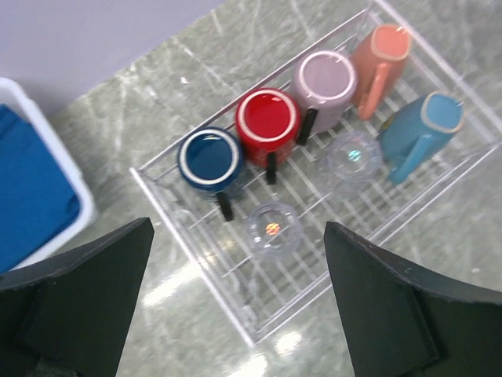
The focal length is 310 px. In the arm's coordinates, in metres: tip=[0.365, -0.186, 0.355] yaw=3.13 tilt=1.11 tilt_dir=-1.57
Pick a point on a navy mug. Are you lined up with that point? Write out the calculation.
Navy mug: at (209, 153)
Where the gripper would land, going straight down: (253, 252)
Gap right in the image ≈ -0.051 m
Gap up in the image ≈ 0.114 m
Image right, in the arm's axes = (cos(yaw), sin(yaw)) = (cos(3.13), sin(3.13)) = (-1.000, 0.012)
Image up, in the arm's axes = (-sin(yaw), cos(yaw)) = (-0.012, -1.000)
Move = gap right * image right + gap up * image up = -0.051 * (-1.000, 0.012) + 0.114 * (-0.012, -1.000) = (0.050, -0.115) m
Goal = tip + move = (0.365, -0.186) + (0.050, -0.115) = (0.415, -0.301) m
Distance to move = sqrt(0.050^2 + (-0.115)^2) = 0.125 m
Lined up (within 0.02 m)? 0.125 >= 0.02, so no
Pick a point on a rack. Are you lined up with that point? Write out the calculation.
Rack: at (260, 294)
Where the gripper would land, going straight down: (253, 252)
Gap right in the image ≈ 0.013 m
Gap up in the image ≈ -0.064 m
Image right, in the arm's axes = (cos(yaw), sin(yaw)) = (cos(3.13), sin(3.13)) = (-1.000, 0.012)
Image up, in the arm's axes = (-sin(yaw), cos(yaw)) = (-0.012, -1.000)
Move = gap right * image right + gap up * image up = 0.013 * (-1.000, 0.012) + (-0.064) * (-0.012, -1.000) = (-0.012, 0.064) m
Goal = tip + move = (0.365, -0.186) + (-0.012, 0.064) = (0.353, -0.122) m
Distance to move = sqrt((-0.012)^2 + 0.064^2) = 0.065 m
Lined up (within 0.02 m)? 0.065 >= 0.02, so no
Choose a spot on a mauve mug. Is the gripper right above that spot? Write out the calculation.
Mauve mug: at (325, 80)
Where the gripper would land, going straight down: (253, 252)
Gap right in the image ≈ 0.094 m
Gap up in the image ≈ 0.211 m
Image right, in the arm's axes = (cos(yaw), sin(yaw)) = (cos(3.13), sin(3.13)) = (-1.000, 0.012)
Image up, in the arm's axes = (-sin(yaw), cos(yaw)) = (-0.012, -1.000)
Move = gap right * image right + gap up * image up = 0.094 * (-1.000, 0.012) + 0.211 * (-0.012, -1.000) = (-0.097, -0.210) m
Goal = tip + move = (0.365, -0.186) + (-0.097, -0.210) = (0.268, -0.396) m
Distance to move = sqrt((-0.097)^2 + (-0.210)^2) = 0.231 m
Lined up (within 0.02 m)? 0.231 >= 0.02, so no
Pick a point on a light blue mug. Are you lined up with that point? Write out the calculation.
Light blue mug: at (422, 127)
Where the gripper would land, going straight down: (253, 252)
Gap right in the image ≈ 0.205 m
Gap up in the image ≈ 0.143 m
Image right, in the arm's axes = (cos(yaw), sin(yaw)) = (cos(3.13), sin(3.13)) = (-1.000, 0.012)
Image up, in the arm's axes = (-sin(yaw), cos(yaw)) = (-0.012, -1.000)
Move = gap right * image right + gap up * image up = 0.205 * (-1.000, 0.012) + 0.143 * (-0.012, -1.000) = (-0.207, -0.141) m
Goal = tip + move = (0.365, -0.186) + (-0.207, -0.141) = (0.158, -0.327) m
Distance to move = sqrt((-0.207)^2 + (-0.141)^2) = 0.250 m
Lined up (within 0.02 m)? 0.250 >= 0.02, so no
